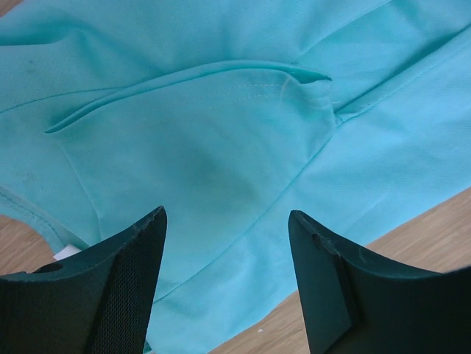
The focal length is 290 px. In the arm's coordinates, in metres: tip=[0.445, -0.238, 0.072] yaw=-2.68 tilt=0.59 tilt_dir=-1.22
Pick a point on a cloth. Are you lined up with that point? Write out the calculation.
Cloth: at (232, 113)
Spot straight below the gripper: (225, 183)
Error right in the picture ≈ 0.004 m
Error up in the picture ≈ 0.047 m
Picture right, in the arm's axes = (cos(yaw), sin(yaw)) = (cos(-2.68), sin(-2.68)) = (-0.895, -0.445)
Picture up, in the arm's axes = (-sin(yaw), cos(yaw)) = (0.445, -0.895)
Move = error right × picture right + error up × picture up = 0.004 × (-0.895, -0.445) + 0.047 × (0.445, -0.895) = (0.017, -0.044) m
Target = tip + move = (0.445, -0.238) + (0.017, -0.044) = (0.462, -0.282) m
Distance to move = √(0.017² + (-0.044)²) = 0.047 m
Lined up (within 0.02 m)? 0.047 ≥ 0.02, so no
